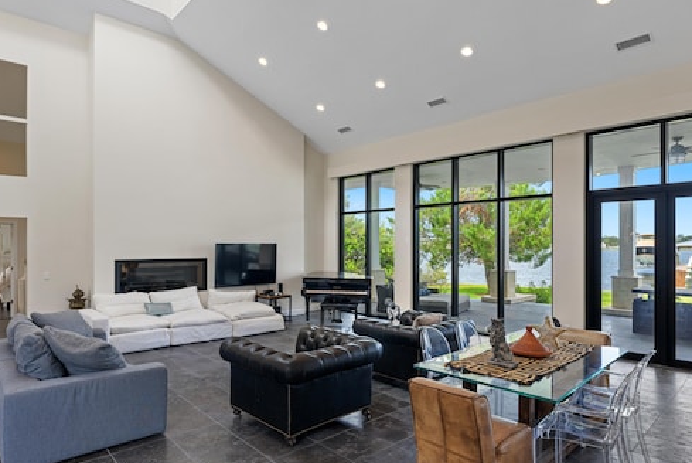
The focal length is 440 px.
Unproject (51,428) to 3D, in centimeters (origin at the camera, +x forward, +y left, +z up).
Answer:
(312, 218, -146)

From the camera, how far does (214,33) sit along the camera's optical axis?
7.82 m

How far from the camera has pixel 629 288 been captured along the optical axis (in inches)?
246

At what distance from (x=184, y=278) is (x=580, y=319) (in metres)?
6.99

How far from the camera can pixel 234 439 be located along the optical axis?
365cm

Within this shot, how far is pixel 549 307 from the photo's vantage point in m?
6.97

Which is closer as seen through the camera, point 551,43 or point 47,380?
point 47,380

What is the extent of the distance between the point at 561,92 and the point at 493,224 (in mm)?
2343

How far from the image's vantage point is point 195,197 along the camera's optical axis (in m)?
8.73

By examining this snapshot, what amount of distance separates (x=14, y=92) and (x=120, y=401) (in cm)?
667

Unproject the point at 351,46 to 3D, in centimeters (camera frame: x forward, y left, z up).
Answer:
(686, -8, 288)

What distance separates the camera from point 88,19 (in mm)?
7662

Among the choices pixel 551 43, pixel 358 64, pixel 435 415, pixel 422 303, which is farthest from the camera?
pixel 422 303

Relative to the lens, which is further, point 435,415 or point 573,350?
point 573,350

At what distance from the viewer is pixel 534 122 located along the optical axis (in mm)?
6981

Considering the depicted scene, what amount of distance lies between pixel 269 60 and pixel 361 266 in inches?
191

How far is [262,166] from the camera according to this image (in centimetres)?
969

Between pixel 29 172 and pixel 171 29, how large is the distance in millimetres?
3622

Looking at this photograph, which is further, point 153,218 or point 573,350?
point 153,218

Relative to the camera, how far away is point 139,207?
26.2 feet

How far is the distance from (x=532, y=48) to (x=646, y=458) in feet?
16.1

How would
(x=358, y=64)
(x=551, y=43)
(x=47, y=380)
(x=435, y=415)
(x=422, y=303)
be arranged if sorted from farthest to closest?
(x=422, y=303) > (x=358, y=64) > (x=551, y=43) > (x=47, y=380) > (x=435, y=415)

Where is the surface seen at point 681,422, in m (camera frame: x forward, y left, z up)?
(4.08, -3.10, -1.77)
